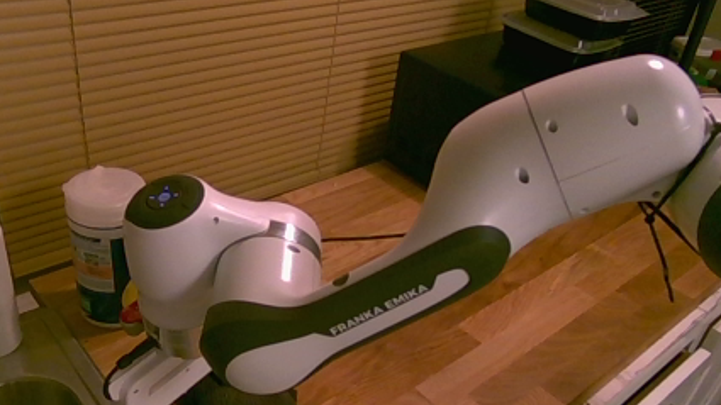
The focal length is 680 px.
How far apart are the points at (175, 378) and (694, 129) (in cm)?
51.8
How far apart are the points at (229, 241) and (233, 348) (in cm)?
10.6
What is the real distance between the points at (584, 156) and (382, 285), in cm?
17.1
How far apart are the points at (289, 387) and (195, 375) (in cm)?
20.1
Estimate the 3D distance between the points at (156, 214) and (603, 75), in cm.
36.3
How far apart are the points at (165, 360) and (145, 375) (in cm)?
2.5
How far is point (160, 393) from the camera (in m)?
0.70
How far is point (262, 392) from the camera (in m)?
0.56
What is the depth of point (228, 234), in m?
0.59
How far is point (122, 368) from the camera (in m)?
0.65
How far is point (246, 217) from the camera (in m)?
0.59
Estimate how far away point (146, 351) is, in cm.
66.5
